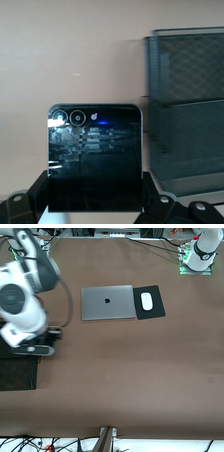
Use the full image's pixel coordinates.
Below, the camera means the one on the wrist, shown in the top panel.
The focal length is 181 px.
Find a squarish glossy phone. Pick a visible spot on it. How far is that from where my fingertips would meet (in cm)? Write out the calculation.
Where the fingertips would meet: pixel (97, 178), depth ≈ 16.4 cm
Squarish glossy phone: pixel (95, 148), depth ≈ 14.4 cm
Forward = object depth − fingertip depth = 14.4 − 16.4 = -2.0 cm
Right of the fingertips ≈ -0.1 cm
Down from the fingertips ≈ -3.1 cm
Straight-line distance = √(forward² + right² + down²) = √((-2.0)² + (-0.1)² + (-3.1)²) = 3.7 cm
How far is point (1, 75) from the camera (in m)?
0.398
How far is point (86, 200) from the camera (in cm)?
14.2
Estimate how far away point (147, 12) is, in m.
0.405
